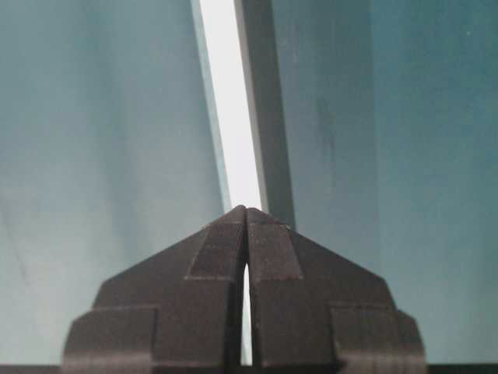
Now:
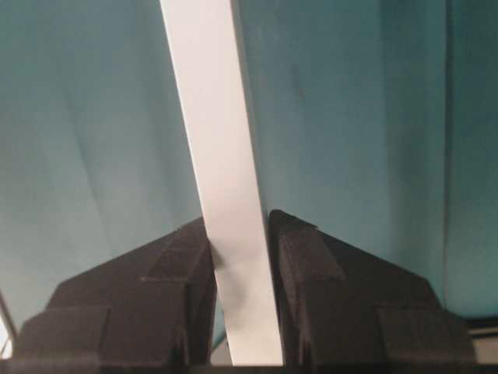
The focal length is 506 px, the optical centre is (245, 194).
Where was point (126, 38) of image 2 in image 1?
[66, 43]
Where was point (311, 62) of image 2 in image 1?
[357, 89]
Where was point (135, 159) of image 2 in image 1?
[83, 225]
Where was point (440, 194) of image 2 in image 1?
out of view
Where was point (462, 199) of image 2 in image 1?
out of view
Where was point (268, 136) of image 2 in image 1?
[285, 199]
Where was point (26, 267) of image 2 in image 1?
out of view
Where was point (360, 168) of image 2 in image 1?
[425, 251]
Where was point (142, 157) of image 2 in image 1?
[92, 222]
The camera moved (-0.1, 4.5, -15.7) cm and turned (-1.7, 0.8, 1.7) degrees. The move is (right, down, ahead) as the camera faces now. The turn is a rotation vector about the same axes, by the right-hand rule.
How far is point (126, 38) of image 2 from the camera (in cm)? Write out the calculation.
In image 1: (66, 43)
Lens distortion: small
With the camera's turn undone = (66, 43) rotated by (1.7, -0.8, -1.7) degrees = (52, 31)
Shift in x = 52 − 126 = -74 px
Pixels from centre = 52 − 245 = -193 px
Depth = (focal length × move right − pixels from centre × move ahead) ÷ shift = (506 × (-0.1) − (-193) × (-15.7)) ÷ (-74) = (-50.6 − 3030.1) ÷ (-74) = -3080.7 ÷ (-74) = 41.6 cm
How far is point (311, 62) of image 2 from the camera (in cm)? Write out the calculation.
In image 1: (357, 89)
Lens distortion: small
With the camera's turn undone = (357, 89) rotated by (1.7, -0.8, -1.7) degrees = (347, 70)
Shift in x = 347 − 311 = 36 px
Pixels from centre = 347 − 245 = 102 px
Depth = (focal length × move right − pixels from centre × move ahead) ÷ shift = (506 × (-0.1) − 102 × (-15.7)) ÷ 36 = (-50.6 − (-1601.4)) ÷ 36 = 1550.8 ÷ 36 = 43.1 cm
